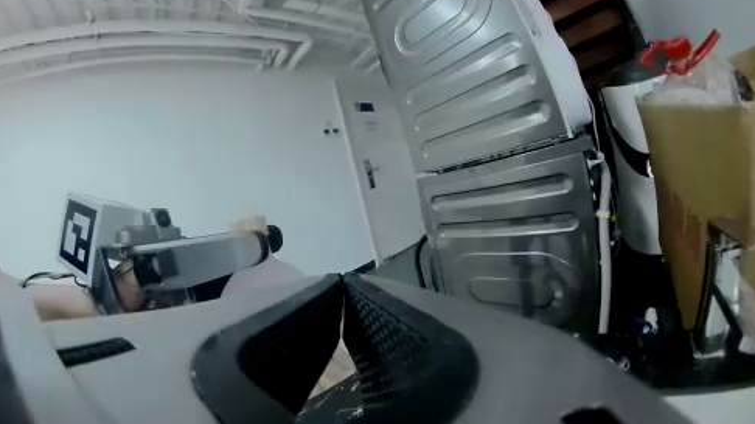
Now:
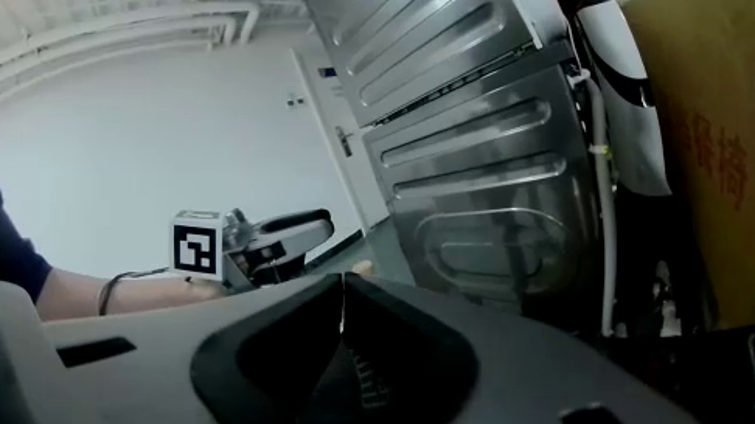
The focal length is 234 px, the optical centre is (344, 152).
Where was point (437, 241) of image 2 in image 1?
[469, 275]
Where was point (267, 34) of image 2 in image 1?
[313, 64]
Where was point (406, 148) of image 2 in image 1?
[454, 196]
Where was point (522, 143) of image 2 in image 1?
[547, 205]
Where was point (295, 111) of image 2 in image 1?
[330, 139]
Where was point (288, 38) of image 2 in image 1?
[331, 69]
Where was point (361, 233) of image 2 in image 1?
[374, 263]
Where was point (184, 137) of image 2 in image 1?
[224, 147]
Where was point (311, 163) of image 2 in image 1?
[337, 191]
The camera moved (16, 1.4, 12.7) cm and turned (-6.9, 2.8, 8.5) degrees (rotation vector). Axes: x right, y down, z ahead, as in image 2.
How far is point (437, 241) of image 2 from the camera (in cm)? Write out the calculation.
Same point in image 1: (469, 275)
Lens distortion: too large to triangulate
Depth: about 56.1 cm
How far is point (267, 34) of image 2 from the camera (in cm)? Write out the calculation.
Same point in image 1: (313, 64)
Lens distortion: too large to triangulate
Depth: about 215.3 cm
